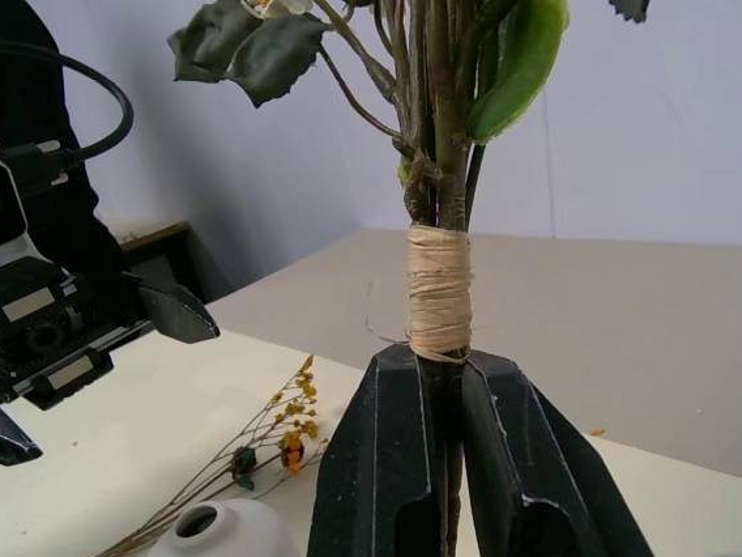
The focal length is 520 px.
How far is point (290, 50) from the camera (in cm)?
10.7
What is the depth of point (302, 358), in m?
0.564
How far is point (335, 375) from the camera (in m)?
0.514
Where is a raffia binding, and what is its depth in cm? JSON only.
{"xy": [439, 307], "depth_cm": 8.9}
